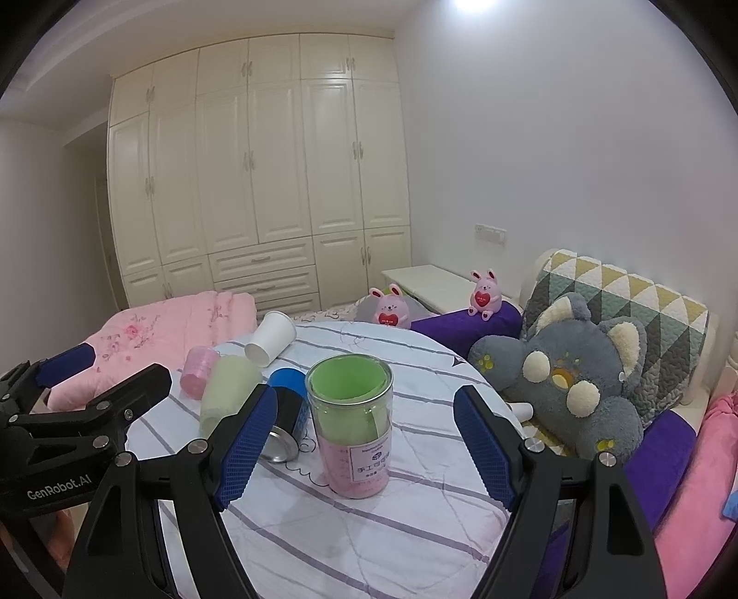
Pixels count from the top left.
- How far from the camera would you say point x=501, y=343 is? Tell me briefly.
- 0.81 metres, roughly.
- How far from the camera would you say point x=246, y=256 is? Tell me briefly.
- 1.93 metres, roughly.
- How far from the camera would you say point x=392, y=217 is? Tell me briefly.
- 2.16 metres, roughly.
